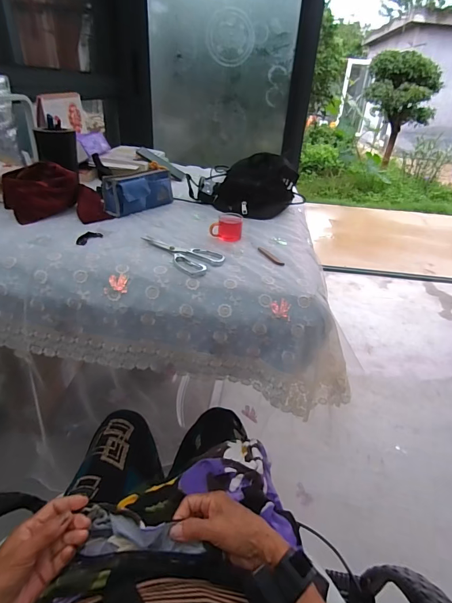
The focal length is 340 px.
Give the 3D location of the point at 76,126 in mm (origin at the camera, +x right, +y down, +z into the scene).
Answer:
(-504, -597, 1150)

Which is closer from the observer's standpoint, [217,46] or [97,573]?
[97,573]

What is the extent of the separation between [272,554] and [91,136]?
3.720 feet

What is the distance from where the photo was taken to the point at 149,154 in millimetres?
1143

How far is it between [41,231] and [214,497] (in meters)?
0.60

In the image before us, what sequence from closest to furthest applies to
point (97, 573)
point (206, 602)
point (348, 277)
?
point (206, 602) → point (97, 573) → point (348, 277)

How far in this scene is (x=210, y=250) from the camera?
68.9 cm

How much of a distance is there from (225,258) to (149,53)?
1.71 meters

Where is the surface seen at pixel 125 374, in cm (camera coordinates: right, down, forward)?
(-19.8, 14.3, 69.7)

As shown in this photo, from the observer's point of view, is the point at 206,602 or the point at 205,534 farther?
the point at 205,534

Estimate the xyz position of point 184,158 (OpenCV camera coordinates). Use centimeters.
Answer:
(-28.1, -98.5, 229.9)

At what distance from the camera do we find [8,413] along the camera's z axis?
116.5cm

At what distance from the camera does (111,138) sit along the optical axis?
1971 mm

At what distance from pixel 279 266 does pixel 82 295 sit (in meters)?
0.36

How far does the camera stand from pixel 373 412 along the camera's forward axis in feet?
4.33

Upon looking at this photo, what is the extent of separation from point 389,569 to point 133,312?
52.1 centimetres

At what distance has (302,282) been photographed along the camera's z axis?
0.63 metres

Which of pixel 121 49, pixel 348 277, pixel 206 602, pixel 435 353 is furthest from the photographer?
pixel 348 277

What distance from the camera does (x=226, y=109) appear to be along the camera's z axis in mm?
1988

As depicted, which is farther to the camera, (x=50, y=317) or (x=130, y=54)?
(x=130, y=54)

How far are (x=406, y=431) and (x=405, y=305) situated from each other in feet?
3.03

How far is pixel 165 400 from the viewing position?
3.992 ft

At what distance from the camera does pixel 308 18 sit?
5.268 ft
